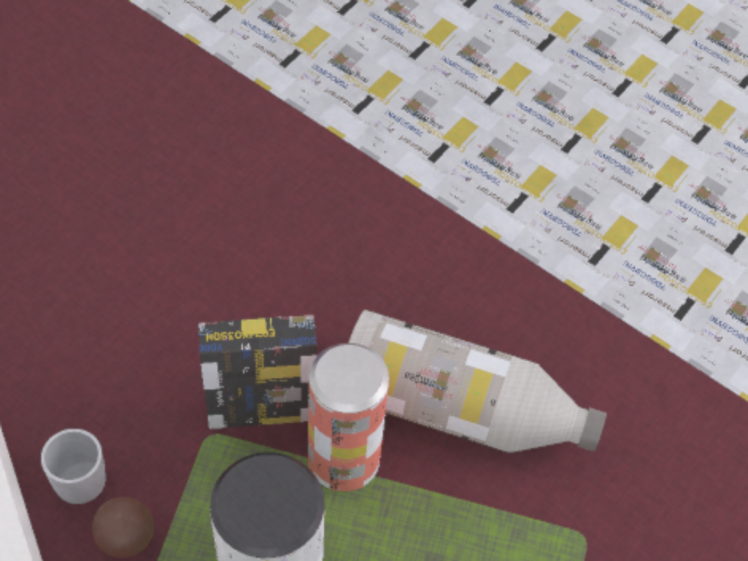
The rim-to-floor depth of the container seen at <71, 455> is 35mm.
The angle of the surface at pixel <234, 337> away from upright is 90°.
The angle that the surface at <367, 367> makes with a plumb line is 90°.
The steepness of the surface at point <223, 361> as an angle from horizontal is 90°.
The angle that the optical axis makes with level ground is 57°.
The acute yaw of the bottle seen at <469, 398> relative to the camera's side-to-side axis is 19°.
